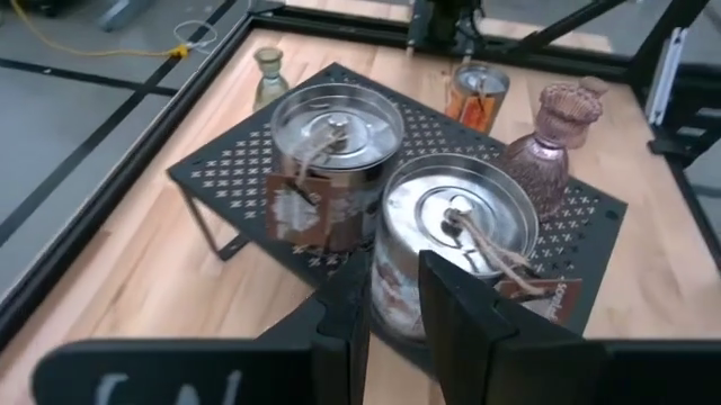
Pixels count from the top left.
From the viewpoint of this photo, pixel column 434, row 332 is 8.8 centimetres away.
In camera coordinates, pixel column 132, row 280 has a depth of 37.9 centimetres.
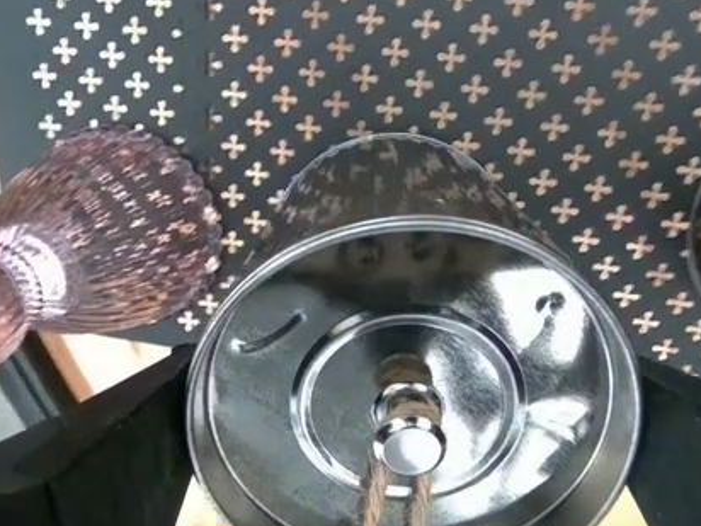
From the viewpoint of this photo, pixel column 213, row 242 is 18.4 centimetres away.
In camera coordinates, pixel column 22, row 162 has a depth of 19.2 centimetres.
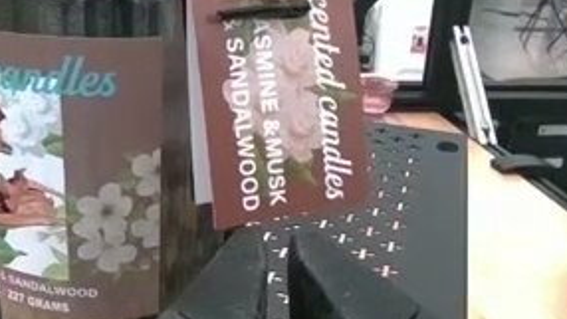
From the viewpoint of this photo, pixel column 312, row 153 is 13.7 centimetres away.
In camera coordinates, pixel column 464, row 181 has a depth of 27.5 centimetres.
